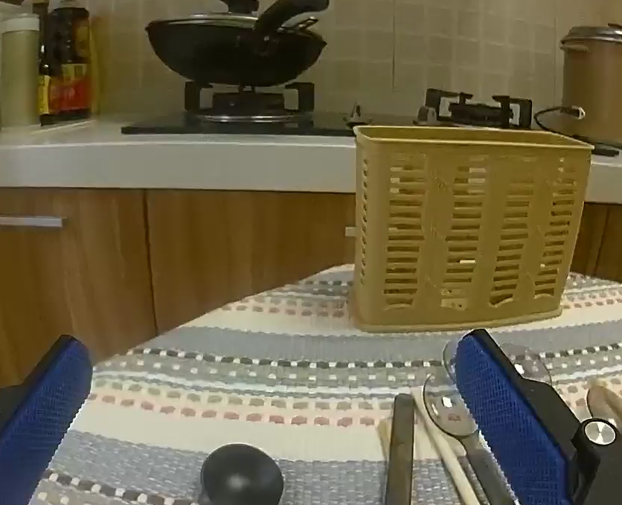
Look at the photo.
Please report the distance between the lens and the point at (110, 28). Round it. 93 cm
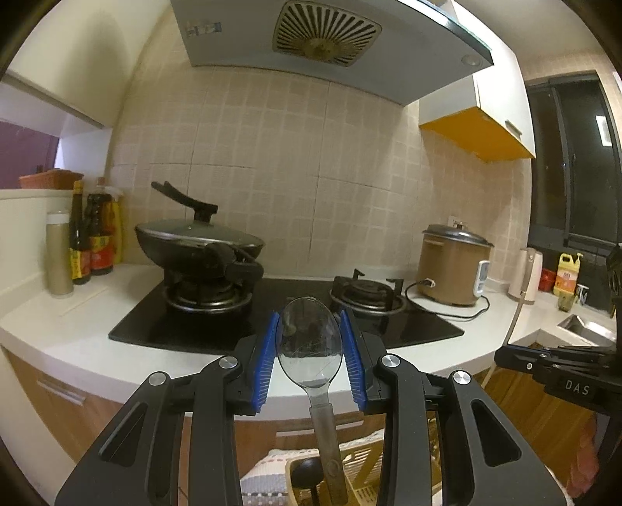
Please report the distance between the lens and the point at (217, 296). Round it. 49 cm
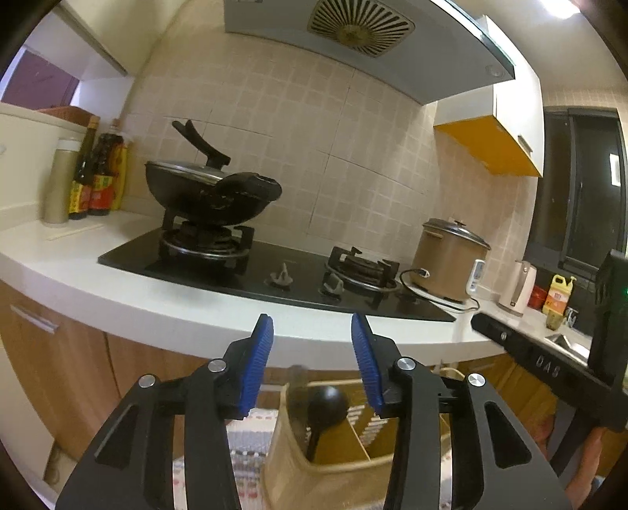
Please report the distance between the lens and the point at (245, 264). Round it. 48 cm
